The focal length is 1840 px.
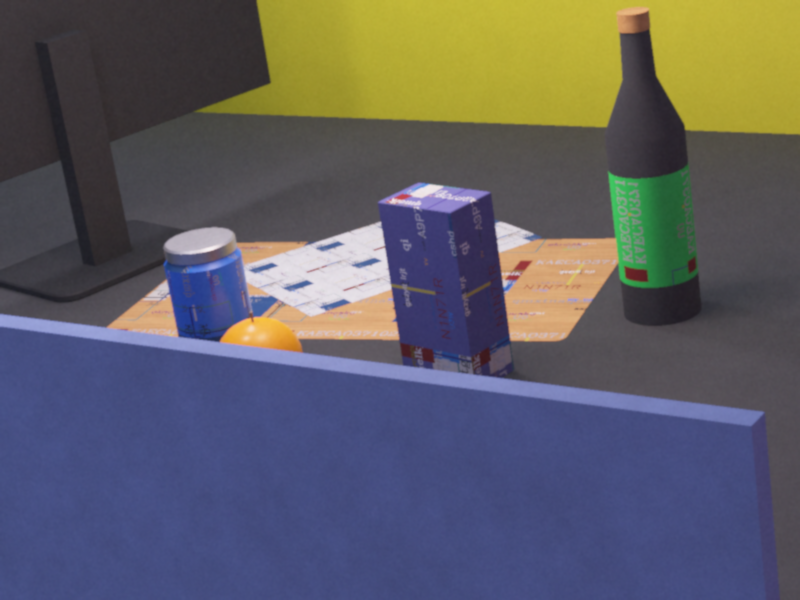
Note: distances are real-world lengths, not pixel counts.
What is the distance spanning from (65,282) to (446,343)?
61.5 cm

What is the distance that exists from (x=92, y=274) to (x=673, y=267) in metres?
0.728

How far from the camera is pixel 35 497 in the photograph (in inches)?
58.77

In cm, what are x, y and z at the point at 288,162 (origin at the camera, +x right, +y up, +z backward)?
(-15.1, 18.7, -249.7)

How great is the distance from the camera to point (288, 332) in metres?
1.728

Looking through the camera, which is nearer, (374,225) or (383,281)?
(383,281)

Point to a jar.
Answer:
[206, 283]

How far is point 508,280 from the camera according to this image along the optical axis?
76.74 inches

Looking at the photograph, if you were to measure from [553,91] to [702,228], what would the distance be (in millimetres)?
505

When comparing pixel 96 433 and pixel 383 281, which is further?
pixel 383 281

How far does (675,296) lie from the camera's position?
5.790ft

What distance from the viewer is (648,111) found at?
5.610ft

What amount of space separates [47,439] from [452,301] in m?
0.402

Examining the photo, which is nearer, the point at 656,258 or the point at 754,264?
the point at 656,258

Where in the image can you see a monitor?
(102, 97)

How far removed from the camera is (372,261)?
81.40 inches

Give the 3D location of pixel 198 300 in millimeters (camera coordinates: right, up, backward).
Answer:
(-194, 0, -1768)

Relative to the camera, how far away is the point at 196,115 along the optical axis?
281.4cm

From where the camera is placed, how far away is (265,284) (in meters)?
2.047
